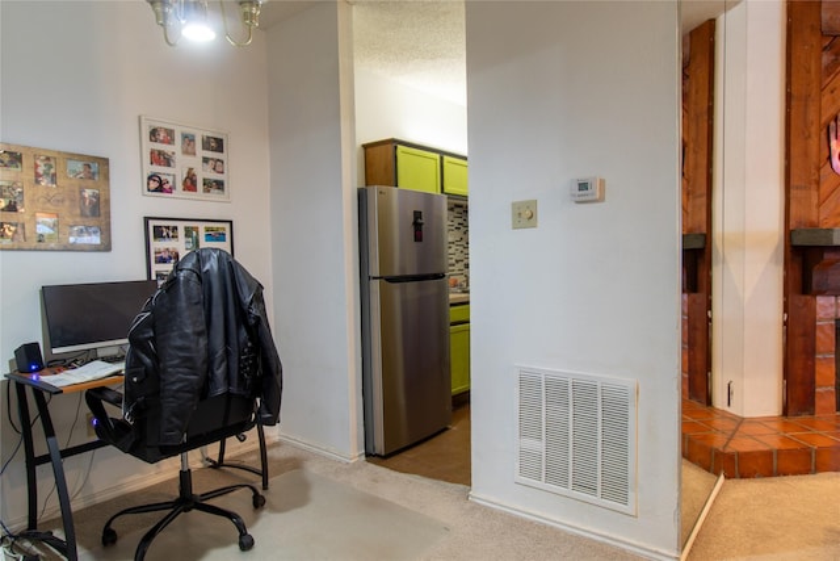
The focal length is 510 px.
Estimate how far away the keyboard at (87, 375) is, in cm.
211.3
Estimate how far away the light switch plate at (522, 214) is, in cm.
227.5
